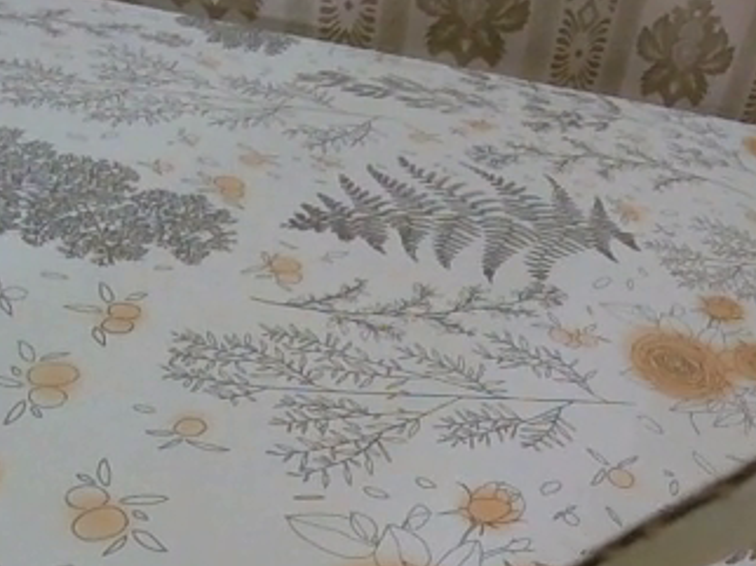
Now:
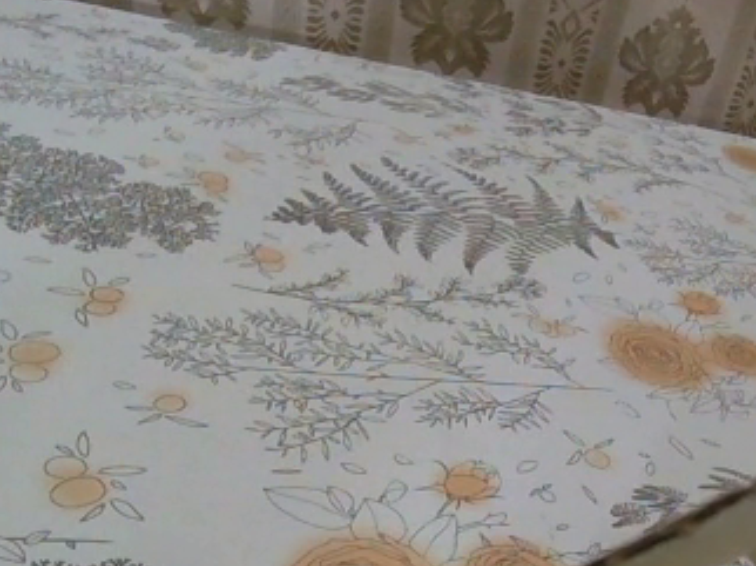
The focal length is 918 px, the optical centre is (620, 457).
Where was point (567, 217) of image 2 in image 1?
[586, 218]
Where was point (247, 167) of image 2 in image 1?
[263, 171]
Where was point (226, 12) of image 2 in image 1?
[238, 4]
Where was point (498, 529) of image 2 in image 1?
[523, 555]
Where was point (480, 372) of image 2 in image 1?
[501, 387]
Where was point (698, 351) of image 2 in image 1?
[721, 360]
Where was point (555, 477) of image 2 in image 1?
[579, 499]
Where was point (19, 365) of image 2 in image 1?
[38, 388]
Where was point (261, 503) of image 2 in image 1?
[284, 532]
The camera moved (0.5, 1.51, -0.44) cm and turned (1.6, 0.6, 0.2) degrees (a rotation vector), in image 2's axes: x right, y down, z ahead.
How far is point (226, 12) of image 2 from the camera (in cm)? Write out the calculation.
In image 1: (238, 4)
Lens distortion: small
Without the rotation = (238, 4) rotated by (-1.6, -0.6, -0.2) degrees = (230, 35)
Parallax in y = 35 - 12 = 23 px
Pixels from centre = 35 - 457 = -422 px
Depth = (focal length · move down - pixels from centre · move ahead) / parallax = (918 · 1.51 - (-422) · (-0.44)) / 23 = (1386.18 - 185.68) / 23 = 1200.5 / 23 = 52.2 cm
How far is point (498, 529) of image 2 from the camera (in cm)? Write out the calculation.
In image 1: (523, 555)
Lens distortion: small
Without the rotation = (523, 555) rotated by (-1.6, -0.6, -0.2) degrees = (513, 581)
Parallax in y = 581 - 529 = 52 px
Pixels from centre = 581 - 457 = 124 px
Depth = (focal length · move down - pixels from centre · move ahead) / parallax = (918 · 1.51 - 124 · (-0.44)) / 52 = (1386.18 - (-54.56)) / 52 = 1440.74 / 52 = 27.7 cm
